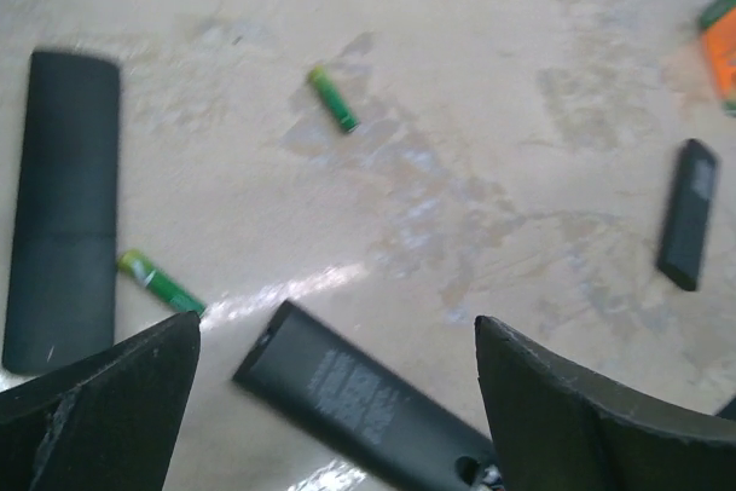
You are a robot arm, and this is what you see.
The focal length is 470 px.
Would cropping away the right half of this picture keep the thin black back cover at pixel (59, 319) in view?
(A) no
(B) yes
B
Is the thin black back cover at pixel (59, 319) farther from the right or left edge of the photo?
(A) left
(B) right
B
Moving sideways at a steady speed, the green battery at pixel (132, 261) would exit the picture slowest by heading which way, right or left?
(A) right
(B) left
A
